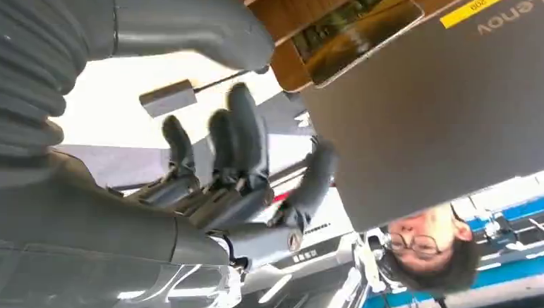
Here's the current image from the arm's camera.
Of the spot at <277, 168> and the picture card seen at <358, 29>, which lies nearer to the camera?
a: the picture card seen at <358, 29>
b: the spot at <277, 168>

a

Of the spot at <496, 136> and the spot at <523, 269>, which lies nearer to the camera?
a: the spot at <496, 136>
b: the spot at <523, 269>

a

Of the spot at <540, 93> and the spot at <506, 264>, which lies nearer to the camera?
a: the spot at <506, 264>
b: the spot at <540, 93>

b

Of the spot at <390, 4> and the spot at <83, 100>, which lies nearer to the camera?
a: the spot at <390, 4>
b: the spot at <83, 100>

a

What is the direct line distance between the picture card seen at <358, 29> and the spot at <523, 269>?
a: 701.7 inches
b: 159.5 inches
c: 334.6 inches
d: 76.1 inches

b

